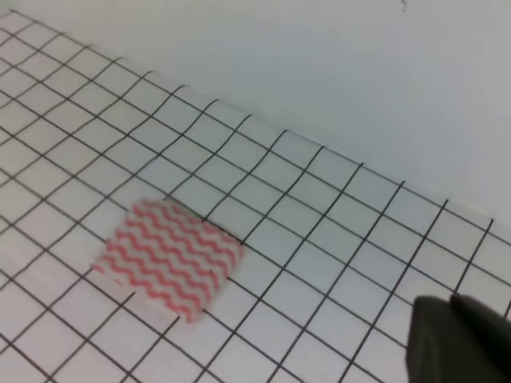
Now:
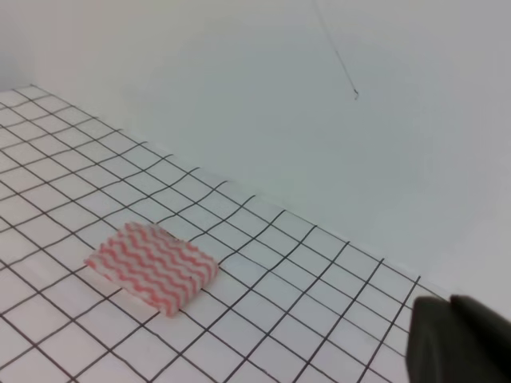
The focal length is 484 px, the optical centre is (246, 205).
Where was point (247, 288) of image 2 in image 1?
[279, 268]
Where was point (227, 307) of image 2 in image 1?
[256, 298]
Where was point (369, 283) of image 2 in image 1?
[427, 238]
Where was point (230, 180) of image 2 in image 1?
[254, 114]
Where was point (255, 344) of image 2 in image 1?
[289, 344]
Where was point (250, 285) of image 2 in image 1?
[282, 263]
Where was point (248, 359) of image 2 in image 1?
[282, 366]
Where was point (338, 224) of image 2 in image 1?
[388, 161]
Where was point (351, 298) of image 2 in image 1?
[405, 263]
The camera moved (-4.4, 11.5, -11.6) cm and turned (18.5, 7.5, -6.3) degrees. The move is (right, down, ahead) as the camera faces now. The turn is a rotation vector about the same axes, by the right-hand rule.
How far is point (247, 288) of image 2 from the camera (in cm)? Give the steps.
Match in image 1: (279, 268)
Lens distortion: small
Without the rotation = (279, 268) rotated by (-18.5, -7.5, 6.3) degrees = (198, 440)
Parallax in y = 440 - 288 = 152 px
Pixels from centre = 440 - 205 = 235 px
Depth = (focal length × move down - pixels from centre × move ahead) / parallax = (484 × 11.5 - 235 × (-11.6)) / 152 = (5566 - (-2726)) / 152 = 8292 / 152 = 54.6 cm
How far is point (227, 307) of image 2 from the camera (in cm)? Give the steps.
Match in image 1: (256, 298)
Lens distortion: small
Without the rotation = (256, 298) rotated by (-18.5, -7.5, 6.3) degrees = (168, 476)
Parallax in y = 476 - 307 = 169 px
Pixels from centre = 476 - 205 = 271 px
Depth = (focal length × move down - pixels from centre × move ahead) / parallax = (484 × 11.5 - 271 × (-11.6)) / 169 = (5566 - (-3143.6)) / 169 = 8709.6 / 169 = 51.5 cm
